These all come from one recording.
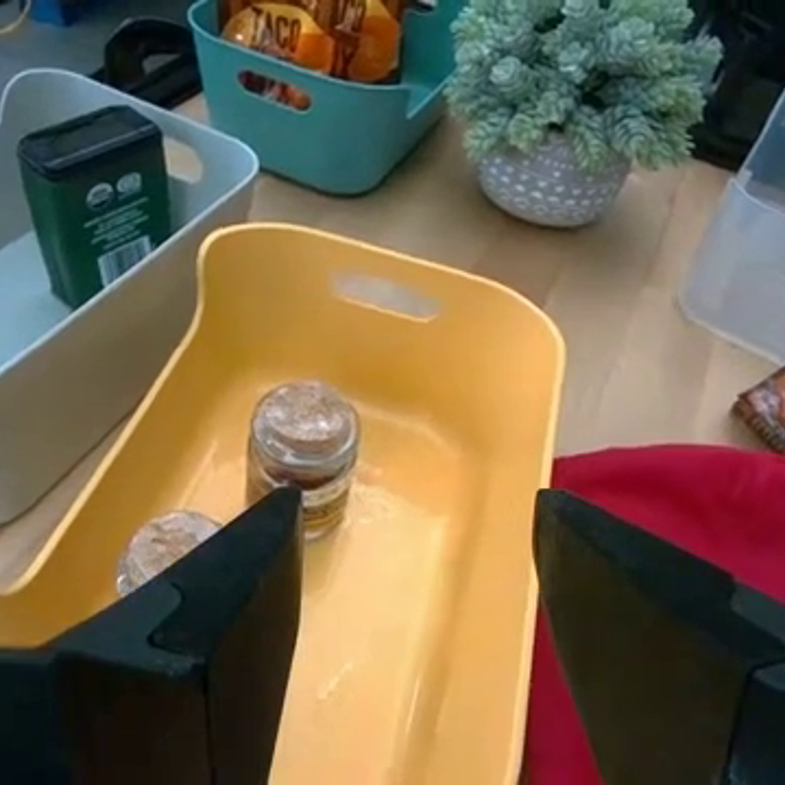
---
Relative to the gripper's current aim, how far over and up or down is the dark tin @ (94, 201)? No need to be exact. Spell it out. left: twelve centimetres, up: three centimetres
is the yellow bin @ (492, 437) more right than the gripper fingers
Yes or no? yes
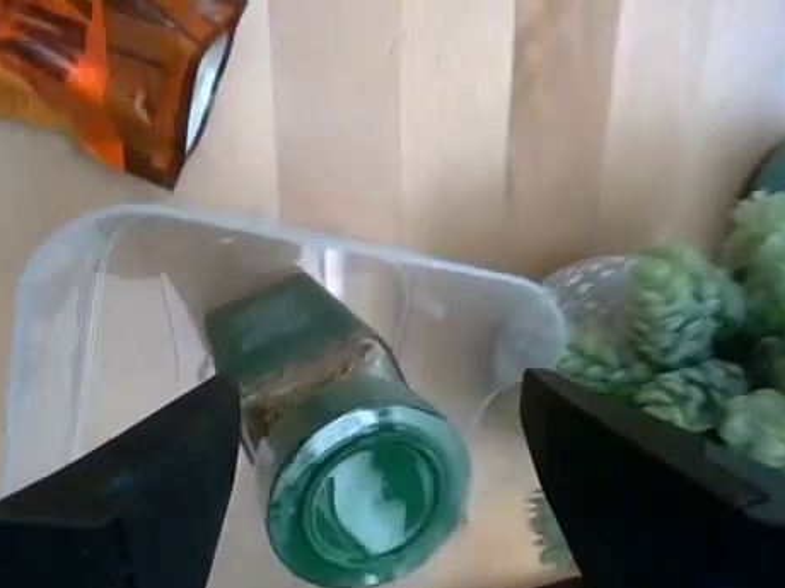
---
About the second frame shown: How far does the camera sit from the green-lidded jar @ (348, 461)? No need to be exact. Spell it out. eleven centimetres
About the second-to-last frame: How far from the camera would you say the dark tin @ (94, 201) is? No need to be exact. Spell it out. thirty-one centimetres
